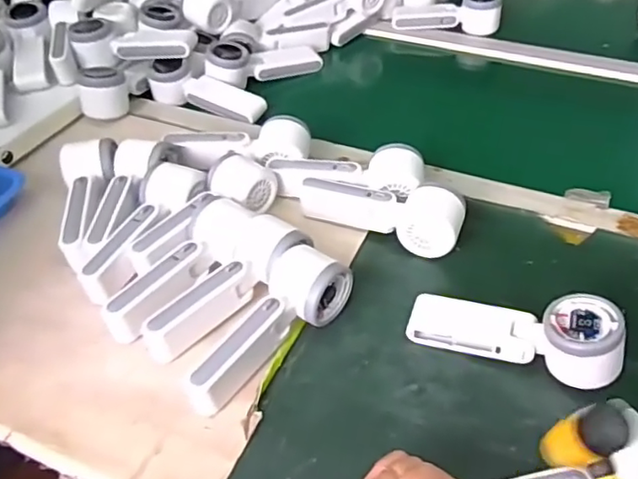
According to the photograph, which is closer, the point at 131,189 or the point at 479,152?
the point at 131,189

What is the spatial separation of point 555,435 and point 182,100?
25.15 inches

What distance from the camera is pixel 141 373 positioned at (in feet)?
1.63

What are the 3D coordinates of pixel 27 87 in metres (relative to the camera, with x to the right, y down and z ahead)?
(-0.374, -0.195, 0.767)

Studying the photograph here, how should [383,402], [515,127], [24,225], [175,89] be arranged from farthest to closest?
1. [515,127]
2. [175,89]
3. [24,225]
4. [383,402]

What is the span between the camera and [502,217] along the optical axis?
603mm

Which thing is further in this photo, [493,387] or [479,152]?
[479,152]

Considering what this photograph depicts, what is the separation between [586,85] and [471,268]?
0.52 meters

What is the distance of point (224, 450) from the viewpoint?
0.44 metres

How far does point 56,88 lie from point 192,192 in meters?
0.32

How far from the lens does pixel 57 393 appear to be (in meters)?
0.49

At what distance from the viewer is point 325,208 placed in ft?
1.99

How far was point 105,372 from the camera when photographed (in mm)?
501

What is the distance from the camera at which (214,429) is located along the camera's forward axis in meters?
0.46

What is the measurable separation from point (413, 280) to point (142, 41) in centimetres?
52.5

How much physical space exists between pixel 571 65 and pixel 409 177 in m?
0.48

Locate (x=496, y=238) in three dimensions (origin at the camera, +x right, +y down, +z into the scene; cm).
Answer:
(17.9, -0.1, 58.7)

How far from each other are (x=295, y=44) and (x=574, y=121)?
0.47 m

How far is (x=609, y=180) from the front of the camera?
0.94 m

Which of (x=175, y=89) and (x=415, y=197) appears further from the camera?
(x=175, y=89)

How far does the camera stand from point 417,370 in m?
0.48

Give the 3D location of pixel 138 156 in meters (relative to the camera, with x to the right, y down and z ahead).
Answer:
(-0.195, -0.090, 0.642)

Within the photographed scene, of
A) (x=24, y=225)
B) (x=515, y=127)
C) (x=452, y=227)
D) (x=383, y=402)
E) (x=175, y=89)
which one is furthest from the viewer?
(x=515, y=127)
